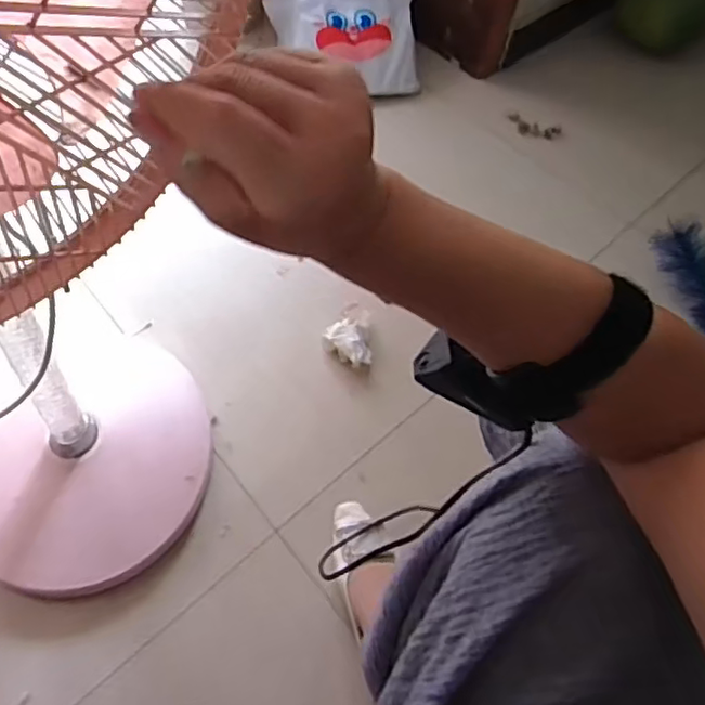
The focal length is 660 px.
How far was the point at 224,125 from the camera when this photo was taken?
0.200 meters

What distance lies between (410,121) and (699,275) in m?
0.629

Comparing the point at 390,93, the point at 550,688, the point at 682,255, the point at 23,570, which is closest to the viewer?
the point at 550,688

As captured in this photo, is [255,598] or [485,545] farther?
[255,598]

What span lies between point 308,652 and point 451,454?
29.6 cm

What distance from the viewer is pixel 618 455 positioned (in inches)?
15.07

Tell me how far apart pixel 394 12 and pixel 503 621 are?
127.9 cm

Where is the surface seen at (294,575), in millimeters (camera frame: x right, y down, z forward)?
(-77, 261, 852)

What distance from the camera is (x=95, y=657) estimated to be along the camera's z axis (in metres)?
0.766

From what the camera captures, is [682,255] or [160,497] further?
[682,255]

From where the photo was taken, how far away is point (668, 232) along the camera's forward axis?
1.211m

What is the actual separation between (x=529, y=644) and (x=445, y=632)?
6.2 centimetres

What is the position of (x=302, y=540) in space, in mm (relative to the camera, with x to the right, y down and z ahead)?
(-68, 228, 875)

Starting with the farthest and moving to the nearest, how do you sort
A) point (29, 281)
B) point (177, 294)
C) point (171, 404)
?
point (177, 294) > point (171, 404) > point (29, 281)

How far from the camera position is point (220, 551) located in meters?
0.847

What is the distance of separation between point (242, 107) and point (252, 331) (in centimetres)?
81.7

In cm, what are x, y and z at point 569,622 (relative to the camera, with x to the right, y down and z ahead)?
(10.9, 13.5, 39.0)

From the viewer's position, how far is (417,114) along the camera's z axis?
4.651ft

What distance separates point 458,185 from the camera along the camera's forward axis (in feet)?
4.314

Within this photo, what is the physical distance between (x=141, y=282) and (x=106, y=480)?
0.313 meters

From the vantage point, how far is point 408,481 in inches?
36.53

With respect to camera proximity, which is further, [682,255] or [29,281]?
[682,255]

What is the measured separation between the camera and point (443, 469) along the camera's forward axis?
0.925 meters
